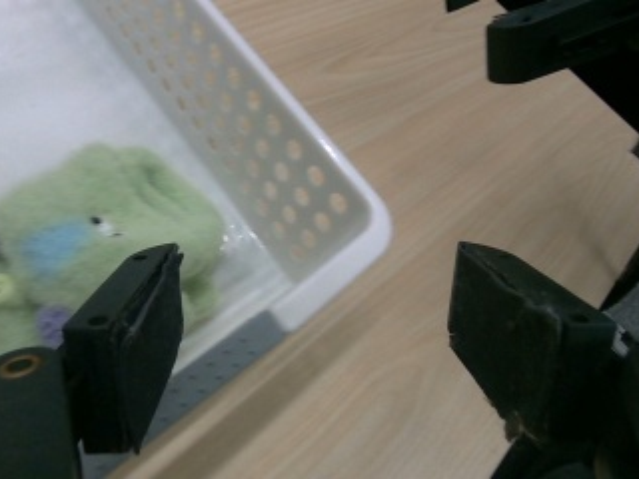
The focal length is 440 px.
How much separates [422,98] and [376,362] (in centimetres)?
22.5

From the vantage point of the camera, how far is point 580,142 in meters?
0.41

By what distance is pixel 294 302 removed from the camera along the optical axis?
0.14 metres

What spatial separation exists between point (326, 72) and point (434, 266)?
16.6 centimetres

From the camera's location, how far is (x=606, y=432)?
0.07 metres

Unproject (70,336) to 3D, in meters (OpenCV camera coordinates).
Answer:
(-0.038, 0.015, 0.062)

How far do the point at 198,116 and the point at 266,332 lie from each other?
144mm

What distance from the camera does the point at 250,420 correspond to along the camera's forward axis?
0.20m

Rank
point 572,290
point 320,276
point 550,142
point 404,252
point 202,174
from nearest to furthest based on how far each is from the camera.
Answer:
point 320,276
point 202,174
point 404,252
point 572,290
point 550,142

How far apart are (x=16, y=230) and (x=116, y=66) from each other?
0.15 meters

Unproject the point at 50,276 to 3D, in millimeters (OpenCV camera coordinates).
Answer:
(-93, 13, 142)

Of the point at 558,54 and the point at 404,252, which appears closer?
the point at 558,54

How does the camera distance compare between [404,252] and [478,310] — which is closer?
[478,310]

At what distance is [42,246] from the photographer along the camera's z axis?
144mm

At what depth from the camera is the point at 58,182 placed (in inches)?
6.20

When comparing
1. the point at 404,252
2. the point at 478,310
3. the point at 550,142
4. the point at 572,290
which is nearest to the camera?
the point at 478,310

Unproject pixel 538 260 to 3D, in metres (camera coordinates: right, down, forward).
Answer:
(0.153, 0.015, 0.318)

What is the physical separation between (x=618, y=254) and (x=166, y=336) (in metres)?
0.37

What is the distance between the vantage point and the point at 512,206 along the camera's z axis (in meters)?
0.34

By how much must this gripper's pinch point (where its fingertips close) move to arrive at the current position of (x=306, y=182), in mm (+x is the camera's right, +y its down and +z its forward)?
(-6, -33, 77)

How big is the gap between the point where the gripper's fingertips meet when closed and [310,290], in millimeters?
31

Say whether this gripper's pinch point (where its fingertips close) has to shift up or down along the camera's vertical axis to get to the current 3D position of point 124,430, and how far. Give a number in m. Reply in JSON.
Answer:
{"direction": "down", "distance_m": 0.023}

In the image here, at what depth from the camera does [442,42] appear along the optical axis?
410 millimetres

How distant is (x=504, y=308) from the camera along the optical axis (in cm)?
8.0

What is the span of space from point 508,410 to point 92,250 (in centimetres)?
13.9

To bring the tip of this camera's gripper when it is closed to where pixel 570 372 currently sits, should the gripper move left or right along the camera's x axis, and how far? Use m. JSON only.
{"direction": "right", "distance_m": 0.037}

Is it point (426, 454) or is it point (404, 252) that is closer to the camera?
point (426, 454)
